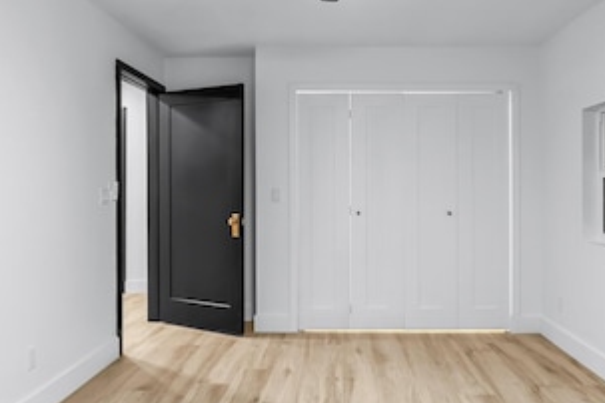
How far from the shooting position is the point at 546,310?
4.38 meters

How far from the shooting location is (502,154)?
452cm

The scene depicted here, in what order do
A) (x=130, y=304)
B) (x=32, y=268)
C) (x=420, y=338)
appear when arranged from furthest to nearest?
(x=130, y=304) > (x=420, y=338) > (x=32, y=268)

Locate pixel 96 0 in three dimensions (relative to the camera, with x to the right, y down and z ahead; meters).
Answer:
(-1.29, -1.27, 3.50)

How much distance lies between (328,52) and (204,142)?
130 cm

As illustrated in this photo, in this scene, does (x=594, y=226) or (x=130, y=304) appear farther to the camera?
(x=130, y=304)

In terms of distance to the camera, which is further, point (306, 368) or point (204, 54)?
point (204, 54)

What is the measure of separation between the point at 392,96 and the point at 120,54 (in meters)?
2.17

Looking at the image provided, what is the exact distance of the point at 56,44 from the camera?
10.3ft

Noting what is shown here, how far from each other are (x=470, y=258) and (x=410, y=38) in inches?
74.8

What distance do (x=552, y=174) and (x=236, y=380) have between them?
9.44 feet

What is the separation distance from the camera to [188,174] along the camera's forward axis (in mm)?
4736

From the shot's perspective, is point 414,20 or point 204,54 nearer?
point 414,20

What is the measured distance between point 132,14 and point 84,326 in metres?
2.09

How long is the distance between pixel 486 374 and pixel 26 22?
11.1 feet

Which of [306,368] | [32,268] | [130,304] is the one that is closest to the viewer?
[32,268]

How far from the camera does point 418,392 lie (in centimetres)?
319

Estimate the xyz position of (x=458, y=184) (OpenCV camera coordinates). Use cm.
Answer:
(134, -15, 455)

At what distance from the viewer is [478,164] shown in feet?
14.9

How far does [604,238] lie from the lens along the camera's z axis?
11.5ft

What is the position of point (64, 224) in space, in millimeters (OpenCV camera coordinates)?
(-1371, 133, 3233)

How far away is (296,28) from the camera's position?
13.2 ft

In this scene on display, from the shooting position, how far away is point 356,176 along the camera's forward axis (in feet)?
15.1
